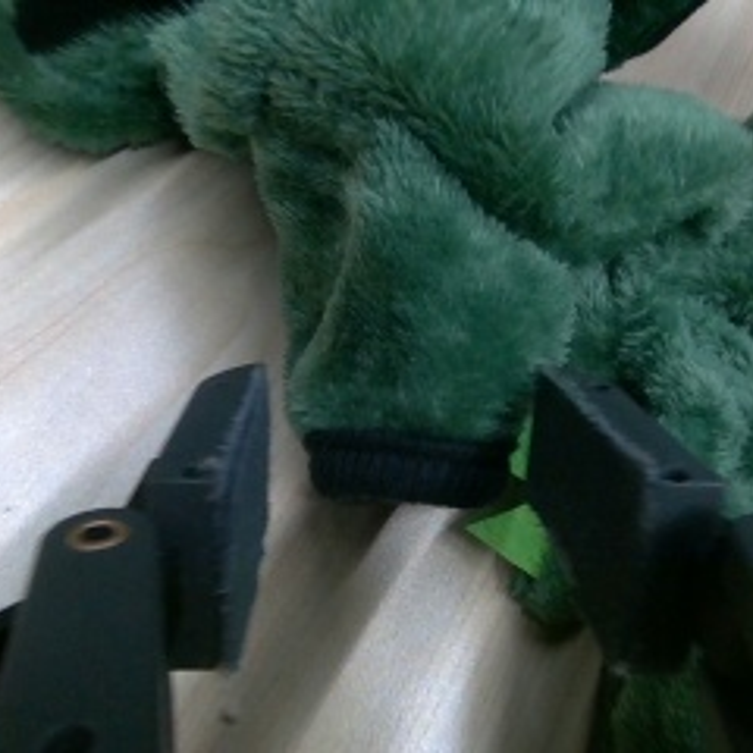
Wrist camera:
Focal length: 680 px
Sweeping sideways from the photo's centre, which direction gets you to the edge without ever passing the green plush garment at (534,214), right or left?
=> left
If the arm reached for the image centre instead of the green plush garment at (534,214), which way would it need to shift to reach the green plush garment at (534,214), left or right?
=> right
